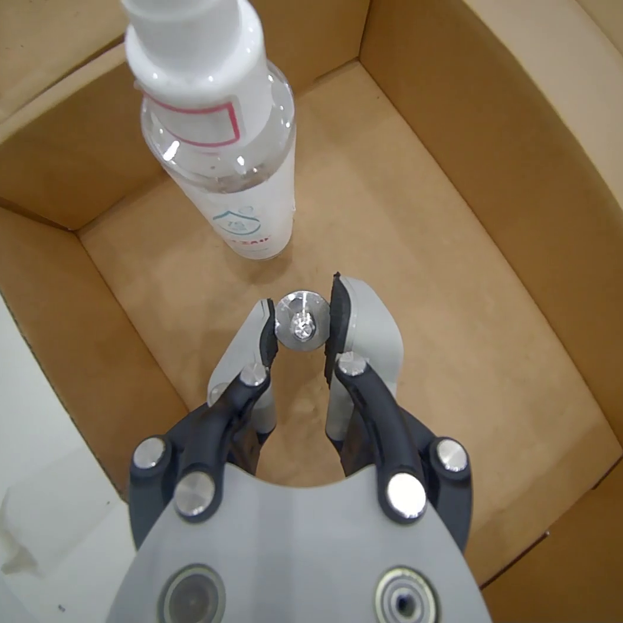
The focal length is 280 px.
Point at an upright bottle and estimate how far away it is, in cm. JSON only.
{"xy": [228, 160], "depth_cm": 6.7}
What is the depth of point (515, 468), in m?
0.158
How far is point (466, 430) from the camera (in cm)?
15.8
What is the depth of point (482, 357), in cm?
16.1
